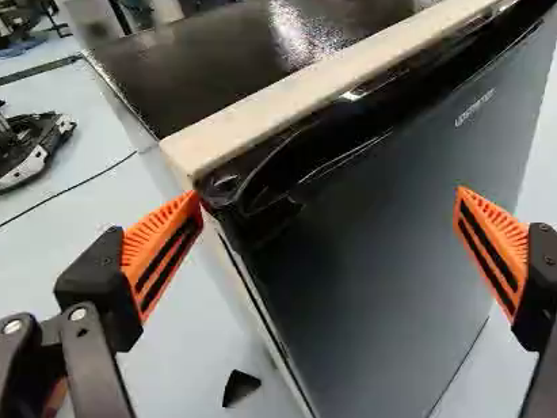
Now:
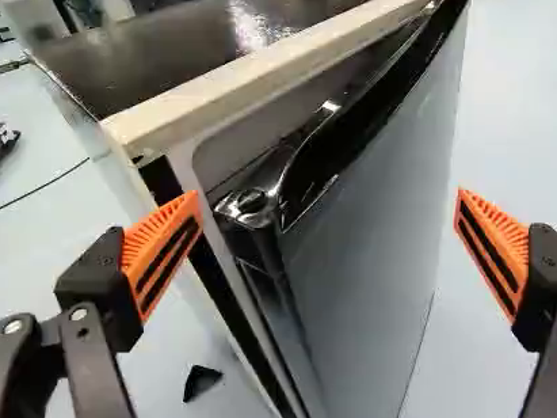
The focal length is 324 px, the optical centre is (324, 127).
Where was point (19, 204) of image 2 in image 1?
[75, 191]
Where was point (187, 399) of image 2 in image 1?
[226, 405]
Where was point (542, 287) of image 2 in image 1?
on the gripper
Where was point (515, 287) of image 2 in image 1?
on the gripper
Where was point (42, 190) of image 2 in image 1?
[94, 180]
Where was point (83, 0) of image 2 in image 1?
out of view
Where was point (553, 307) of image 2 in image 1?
on the gripper
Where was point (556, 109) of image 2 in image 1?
out of view
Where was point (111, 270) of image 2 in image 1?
on the gripper
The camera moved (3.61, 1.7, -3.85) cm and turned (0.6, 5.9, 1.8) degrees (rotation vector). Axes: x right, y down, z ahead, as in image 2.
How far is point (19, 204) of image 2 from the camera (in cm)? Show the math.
Match in image 1: (75, 191)
Lens distortion: small
Corrected for the turn = (75, 191) rotated by (-0.6, -5.9, -1.8) degrees = (19, 210)
Shift in y = 210 - 204 = 6 px, too small to triangulate
Estimated depth ≈ 136.8 cm
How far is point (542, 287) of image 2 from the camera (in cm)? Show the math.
Match in image 1: it moves with the camera, so can't triangulate
Estimated depth ≈ 11.1 cm
